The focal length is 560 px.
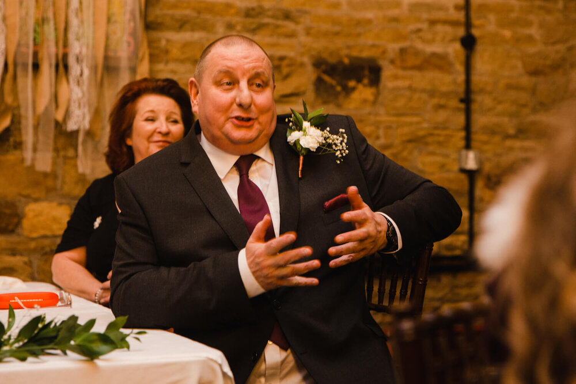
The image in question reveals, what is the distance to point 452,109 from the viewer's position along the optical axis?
3.96 metres

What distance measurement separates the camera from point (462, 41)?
397 cm

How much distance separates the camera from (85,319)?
5.54 feet

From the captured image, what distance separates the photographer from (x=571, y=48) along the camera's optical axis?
416cm

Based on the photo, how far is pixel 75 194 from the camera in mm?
3348

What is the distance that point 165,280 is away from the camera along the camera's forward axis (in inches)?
67.4

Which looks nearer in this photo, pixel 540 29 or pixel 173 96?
pixel 173 96

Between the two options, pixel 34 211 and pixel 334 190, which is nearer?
pixel 334 190

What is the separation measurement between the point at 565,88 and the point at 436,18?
1.14 metres

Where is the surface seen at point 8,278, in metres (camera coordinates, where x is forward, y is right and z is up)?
(2.28, -1.13, -0.35)

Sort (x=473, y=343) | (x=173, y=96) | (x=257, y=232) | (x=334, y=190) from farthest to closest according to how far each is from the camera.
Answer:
1. (x=173, y=96)
2. (x=334, y=190)
3. (x=257, y=232)
4. (x=473, y=343)

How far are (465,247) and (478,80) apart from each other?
1.19m

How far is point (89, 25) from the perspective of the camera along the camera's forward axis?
3.27 metres

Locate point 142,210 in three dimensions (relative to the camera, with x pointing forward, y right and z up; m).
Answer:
(1.87, -0.48, -0.06)

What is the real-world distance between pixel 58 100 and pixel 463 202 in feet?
9.00

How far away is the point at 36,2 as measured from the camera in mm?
3195

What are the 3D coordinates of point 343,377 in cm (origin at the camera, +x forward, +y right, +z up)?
(176, 17, -58)

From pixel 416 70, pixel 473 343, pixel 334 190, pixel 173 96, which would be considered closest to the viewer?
pixel 473 343

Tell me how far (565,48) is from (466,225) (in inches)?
60.7

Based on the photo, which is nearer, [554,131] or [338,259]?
[554,131]

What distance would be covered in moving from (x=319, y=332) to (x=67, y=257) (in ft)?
4.93

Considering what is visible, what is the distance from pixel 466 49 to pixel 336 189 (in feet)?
8.01

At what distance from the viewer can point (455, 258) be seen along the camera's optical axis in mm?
3887
